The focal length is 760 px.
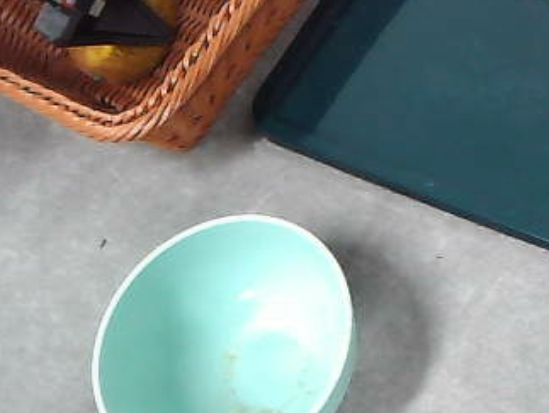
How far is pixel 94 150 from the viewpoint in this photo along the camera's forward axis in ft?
1.650

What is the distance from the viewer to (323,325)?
38.3 centimetres

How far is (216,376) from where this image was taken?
391 mm

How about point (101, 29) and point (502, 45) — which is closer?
point (502, 45)

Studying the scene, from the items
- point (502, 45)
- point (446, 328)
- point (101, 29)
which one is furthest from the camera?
point (101, 29)

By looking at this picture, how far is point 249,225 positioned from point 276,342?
6.7cm

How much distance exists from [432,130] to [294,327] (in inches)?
5.16

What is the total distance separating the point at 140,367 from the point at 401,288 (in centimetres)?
13.1

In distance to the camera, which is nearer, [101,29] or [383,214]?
[383,214]

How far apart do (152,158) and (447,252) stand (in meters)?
0.197

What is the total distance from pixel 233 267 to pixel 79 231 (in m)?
0.129

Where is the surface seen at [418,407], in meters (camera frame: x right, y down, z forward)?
(0.066, 0.093, 0.345)

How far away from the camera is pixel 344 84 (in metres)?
0.454

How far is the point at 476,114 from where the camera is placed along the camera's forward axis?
410 millimetres

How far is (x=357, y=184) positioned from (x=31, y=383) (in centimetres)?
20.6

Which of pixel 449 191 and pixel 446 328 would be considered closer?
pixel 446 328

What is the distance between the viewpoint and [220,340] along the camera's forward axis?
15.56 inches

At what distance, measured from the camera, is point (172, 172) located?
471mm

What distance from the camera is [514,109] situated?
0.402m

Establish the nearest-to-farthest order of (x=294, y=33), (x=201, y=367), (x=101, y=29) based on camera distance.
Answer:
(x=201, y=367), (x=101, y=29), (x=294, y=33)

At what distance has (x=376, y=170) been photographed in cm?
41.1

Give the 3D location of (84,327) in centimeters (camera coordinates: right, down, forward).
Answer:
(-10.3, 6.7, 43.9)

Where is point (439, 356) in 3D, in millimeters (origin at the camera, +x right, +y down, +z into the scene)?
(77, 71, 353)
